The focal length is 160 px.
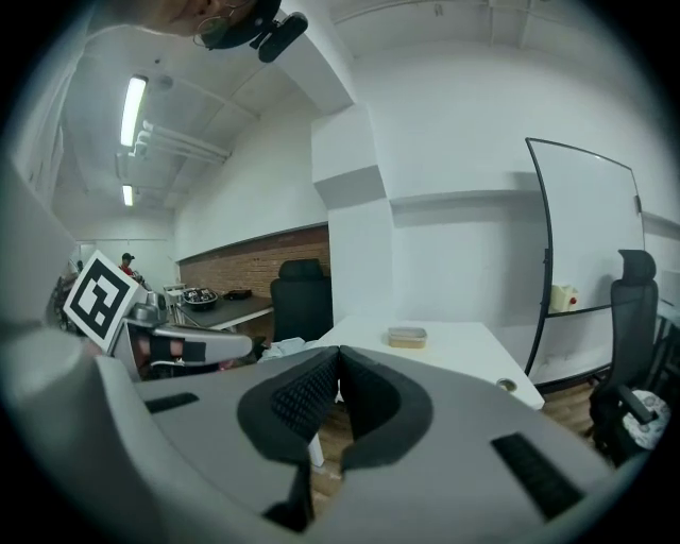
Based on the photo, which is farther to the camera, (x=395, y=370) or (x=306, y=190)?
(x=306, y=190)

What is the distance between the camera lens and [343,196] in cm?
92.4

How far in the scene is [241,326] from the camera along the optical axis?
6.454ft

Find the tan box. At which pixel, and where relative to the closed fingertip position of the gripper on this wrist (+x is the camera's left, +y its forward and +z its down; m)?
(407, 339), offset (-0.273, 0.474, 0.221)

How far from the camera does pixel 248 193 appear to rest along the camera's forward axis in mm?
1508

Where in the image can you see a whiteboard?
[589,230]

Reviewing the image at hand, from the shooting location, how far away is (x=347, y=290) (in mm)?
1017

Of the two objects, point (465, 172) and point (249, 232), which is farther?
point (249, 232)

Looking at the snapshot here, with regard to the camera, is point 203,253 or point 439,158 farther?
point 203,253

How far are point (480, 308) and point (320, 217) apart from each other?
126.1cm

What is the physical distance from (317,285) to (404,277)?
0.622m

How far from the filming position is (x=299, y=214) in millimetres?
1219

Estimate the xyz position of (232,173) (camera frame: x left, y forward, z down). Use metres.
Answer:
(1.408, 1.668, -1.262)

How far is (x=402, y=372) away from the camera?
73 millimetres

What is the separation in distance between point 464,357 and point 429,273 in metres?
0.594

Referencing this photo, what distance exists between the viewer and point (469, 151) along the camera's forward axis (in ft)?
2.104

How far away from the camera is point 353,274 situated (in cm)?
99.2

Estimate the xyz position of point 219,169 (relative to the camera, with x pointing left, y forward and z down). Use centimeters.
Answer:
(183.1, 184.7, -153.3)

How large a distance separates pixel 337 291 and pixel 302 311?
318 mm
